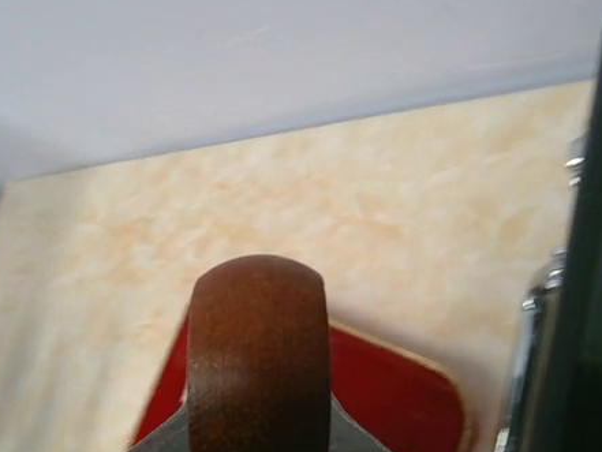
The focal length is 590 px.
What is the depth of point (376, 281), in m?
0.349
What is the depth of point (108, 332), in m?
0.546
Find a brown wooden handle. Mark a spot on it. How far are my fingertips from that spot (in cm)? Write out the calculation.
Where the fingertips would meet: pixel (267, 376), depth ≈ 14.9 cm
Brown wooden handle: pixel (255, 325), depth ≈ 7.0 cm
Forward = object depth − fingertip depth = 7.0 − 14.9 = -7.9 cm
Right of the fingertips ≈ 0.1 cm
Down from the fingertips ≈ -1.7 cm
Straight-line distance = √(forward² + right² + down²) = √((-7.9)² + 0.1² + (-1.7)²) = 8.1 cm
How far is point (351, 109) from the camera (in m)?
0.410
